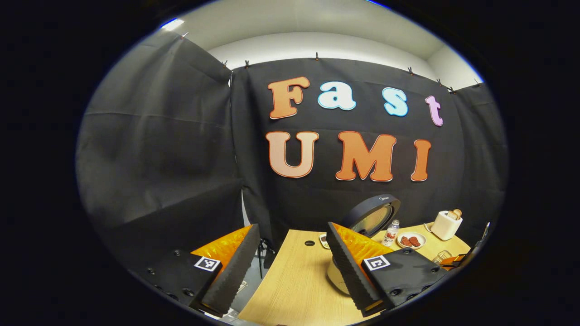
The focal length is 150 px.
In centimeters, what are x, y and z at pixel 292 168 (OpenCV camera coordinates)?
(1.3, 2.9, 88.6)

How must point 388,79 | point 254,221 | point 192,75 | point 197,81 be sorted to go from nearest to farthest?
1. point 192,75
2. point 197,81
3. point 388,79
4. point 254,221

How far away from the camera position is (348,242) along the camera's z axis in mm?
103

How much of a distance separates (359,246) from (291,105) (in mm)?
888

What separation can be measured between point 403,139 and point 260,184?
102.6cm

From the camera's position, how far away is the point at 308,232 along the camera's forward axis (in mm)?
828

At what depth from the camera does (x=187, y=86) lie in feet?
1.587

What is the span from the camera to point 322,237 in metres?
0.736

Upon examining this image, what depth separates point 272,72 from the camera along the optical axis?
830mm

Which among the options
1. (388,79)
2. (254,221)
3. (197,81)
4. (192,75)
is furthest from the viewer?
(254,221)

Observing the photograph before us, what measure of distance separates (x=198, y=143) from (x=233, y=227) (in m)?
0.641

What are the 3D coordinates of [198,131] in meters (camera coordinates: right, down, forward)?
(-0.470, -0.194, 0.614)

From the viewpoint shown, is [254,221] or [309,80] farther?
[254,221]

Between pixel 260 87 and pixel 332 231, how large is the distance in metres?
1.034

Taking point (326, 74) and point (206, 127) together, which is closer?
point (206, 127)

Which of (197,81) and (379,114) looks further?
(379,114)

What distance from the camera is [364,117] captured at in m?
0.726

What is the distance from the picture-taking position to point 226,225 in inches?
29.98

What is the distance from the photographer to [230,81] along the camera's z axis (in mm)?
869

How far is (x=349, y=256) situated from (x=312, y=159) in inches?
30.39

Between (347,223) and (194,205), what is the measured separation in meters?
0.639

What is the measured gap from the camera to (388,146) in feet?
2.293

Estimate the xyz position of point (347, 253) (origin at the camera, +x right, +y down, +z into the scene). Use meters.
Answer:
(0.042, 0.076, 0.082)
